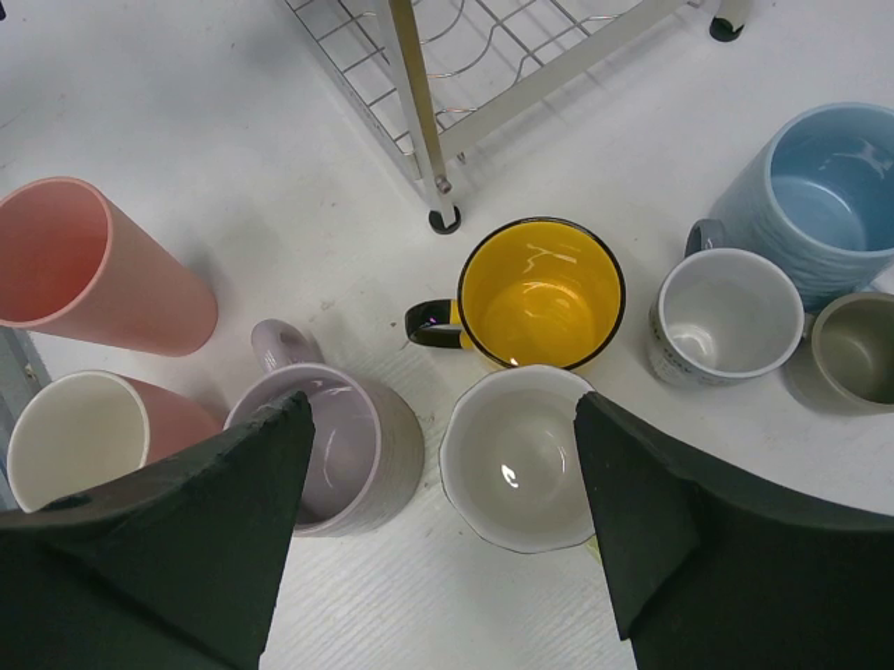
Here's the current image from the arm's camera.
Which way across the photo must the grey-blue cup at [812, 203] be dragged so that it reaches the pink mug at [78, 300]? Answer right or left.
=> left
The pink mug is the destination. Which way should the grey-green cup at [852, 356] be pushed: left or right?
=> left
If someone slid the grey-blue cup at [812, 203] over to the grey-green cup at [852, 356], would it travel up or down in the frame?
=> down
